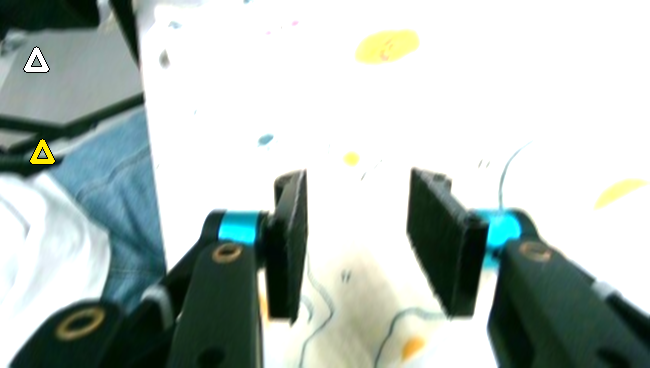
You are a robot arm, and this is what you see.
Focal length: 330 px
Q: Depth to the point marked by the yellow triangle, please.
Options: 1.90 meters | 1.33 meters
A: 1.33 meters
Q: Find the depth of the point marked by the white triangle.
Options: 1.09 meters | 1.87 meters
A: 1.87 meters
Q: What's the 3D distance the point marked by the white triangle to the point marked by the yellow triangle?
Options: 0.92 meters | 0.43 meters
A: 0.92 meters
